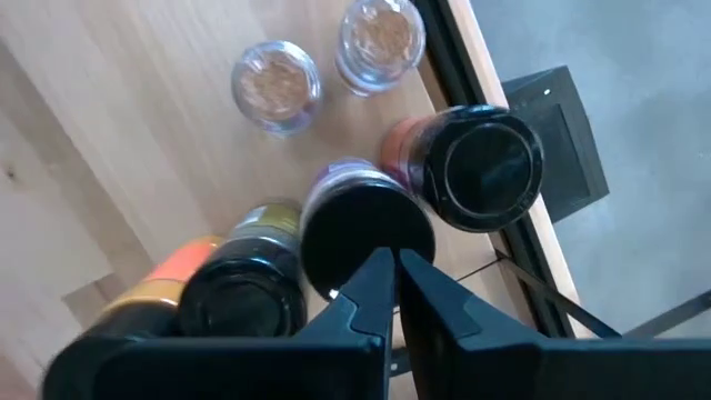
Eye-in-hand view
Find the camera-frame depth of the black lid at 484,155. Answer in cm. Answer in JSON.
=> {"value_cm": 11.6}
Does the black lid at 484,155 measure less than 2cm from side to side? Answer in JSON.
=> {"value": false}
